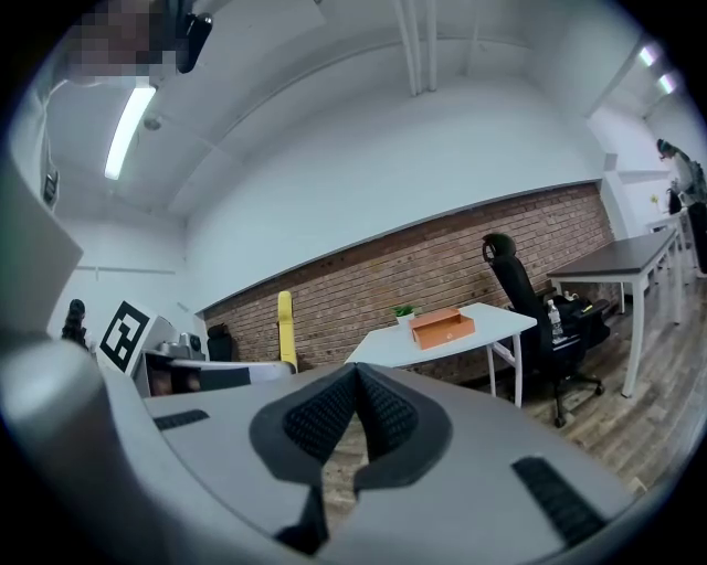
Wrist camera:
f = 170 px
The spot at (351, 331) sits 1.42 m from the camera.
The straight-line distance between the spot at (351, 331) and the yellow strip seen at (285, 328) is 1.33 m.
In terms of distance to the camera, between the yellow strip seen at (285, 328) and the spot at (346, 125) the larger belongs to the spot at (346, 125).
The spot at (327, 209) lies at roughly 1.38 m from the camera.
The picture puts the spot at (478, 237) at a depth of 1.13 m.
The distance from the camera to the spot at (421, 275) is 1.27 m.
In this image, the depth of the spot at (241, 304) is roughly 1.87 m.
